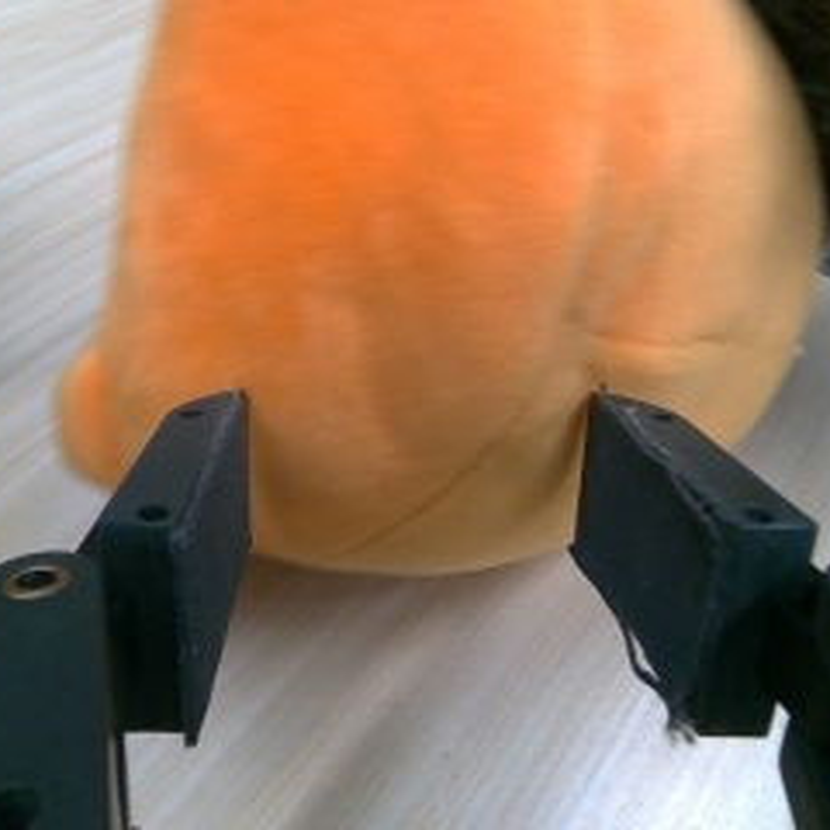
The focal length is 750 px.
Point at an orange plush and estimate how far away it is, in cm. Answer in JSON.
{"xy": [472, 198], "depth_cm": 10.9}
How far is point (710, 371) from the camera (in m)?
0.111
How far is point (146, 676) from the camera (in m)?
0.073
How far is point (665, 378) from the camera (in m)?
0.107
